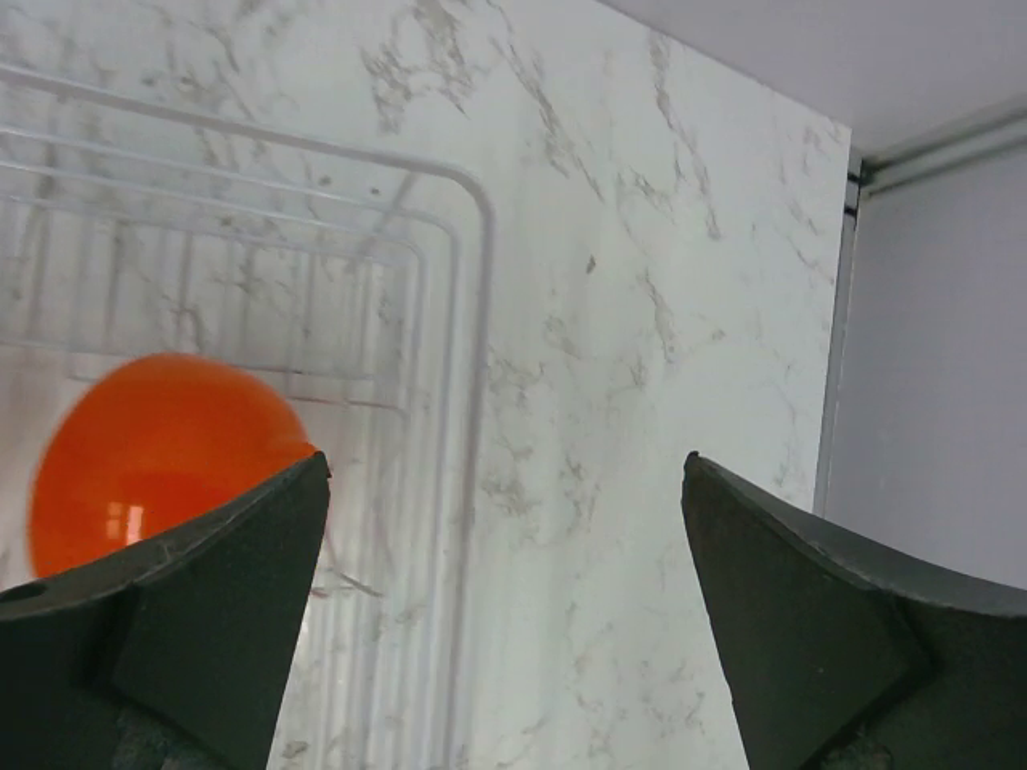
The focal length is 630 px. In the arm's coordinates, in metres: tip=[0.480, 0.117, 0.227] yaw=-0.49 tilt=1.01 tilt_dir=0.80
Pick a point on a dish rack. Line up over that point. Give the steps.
Dish rack: at (318, 265)
Going straight down, the gripper lands at: (351, 454)
Gap right in the image ≈ -0.021 m
Gap up in the image ≈ 0.101 m
Image right, in the arm's axes = (cos(yaw), sin(yaw)) = (cos(-0.49), sin(-0.49)) = (0.882, -0.471)
Image up, in the arm's axes = (-sin(yaw), cos(yaw)) = (0.471, 0.882)
Move = gap right × image right + gap up × image up = -0.021 × (0.882, -0.471) + 0.101 × (0.471, 0.882) = (0.029, 0.099) m
Goal = tip + move = (0.480, 0.117) + (0.029, 0.099) = (0.509, 0.216) m
Distance to move = √(0.029² + 0.099²) = 0.103 m
Lined up to begin with (within 0.02 m)? 0.103 ≥ 0.02, so no
